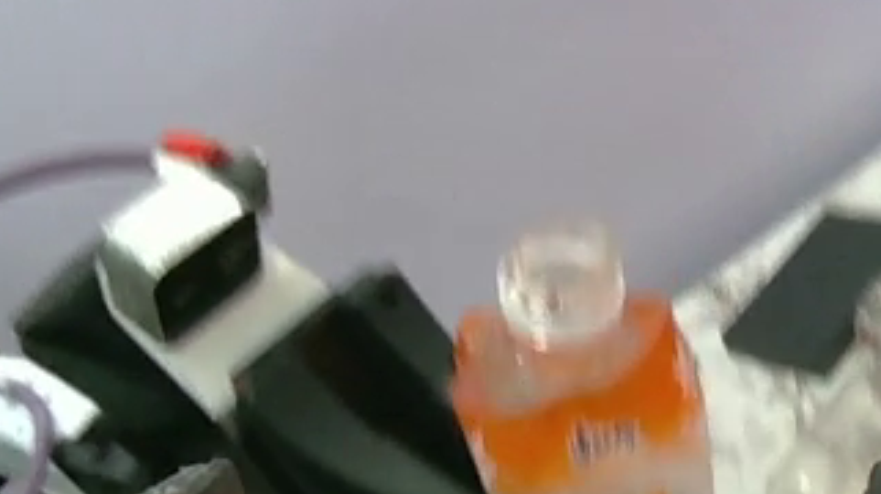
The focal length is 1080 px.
If the robot turns its camera a little to the right, does the orange bottle @ (574, 393) move toward the middle of the view?
Yes
Suppose two copies of the orange bottle @ (574, 393) slid sideways at the same speed in opposite directions. Which way, right or left, is the one that exits the photo first going?
Right
